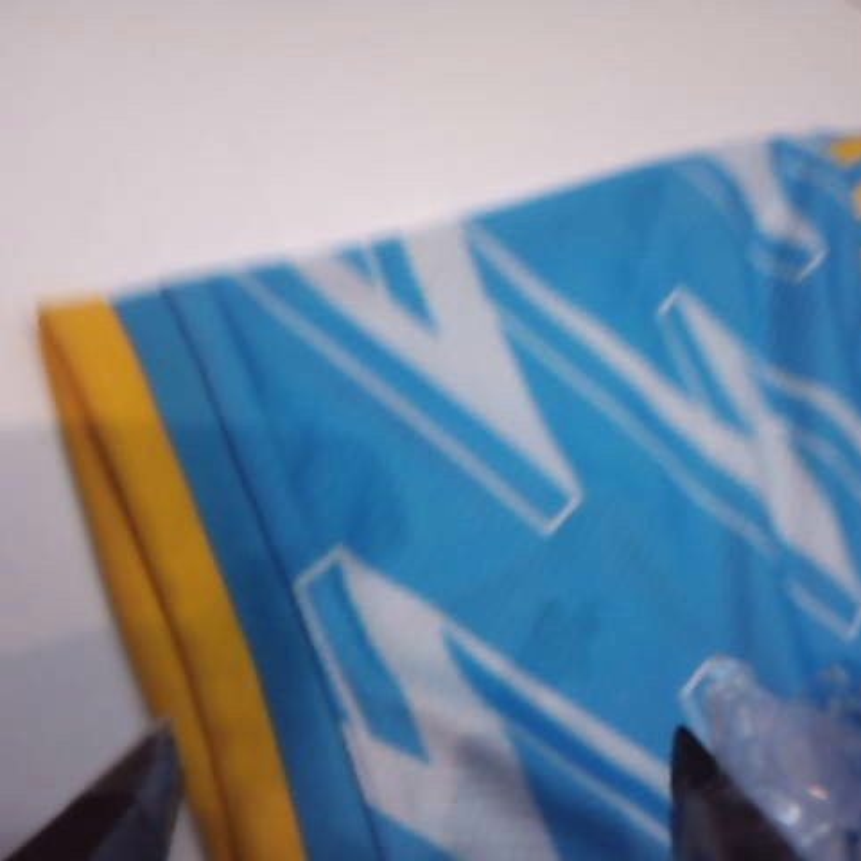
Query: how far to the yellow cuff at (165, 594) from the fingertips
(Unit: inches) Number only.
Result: 2.6
